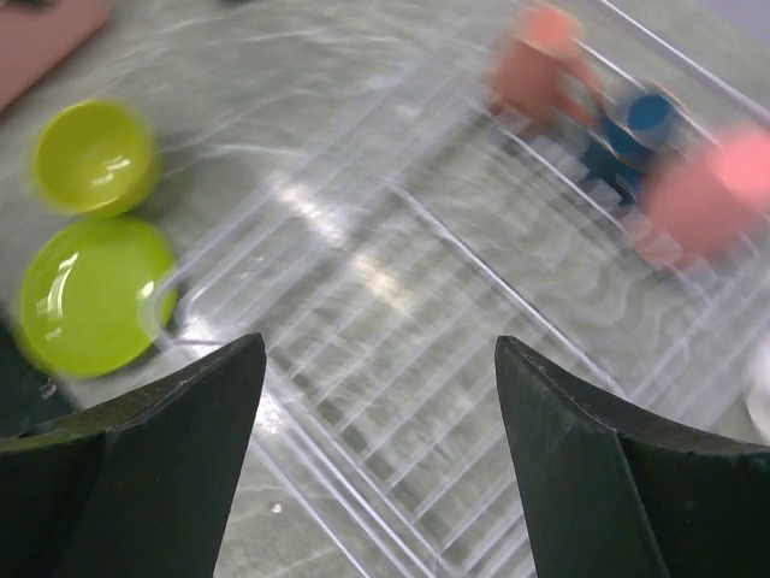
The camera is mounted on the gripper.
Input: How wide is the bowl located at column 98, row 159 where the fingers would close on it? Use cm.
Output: 11.2 cm
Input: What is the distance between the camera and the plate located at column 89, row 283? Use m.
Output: 0.449 m
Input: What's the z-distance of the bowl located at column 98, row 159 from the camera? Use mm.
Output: 459 mm
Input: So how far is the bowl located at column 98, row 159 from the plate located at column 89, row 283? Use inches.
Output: 4.8 in
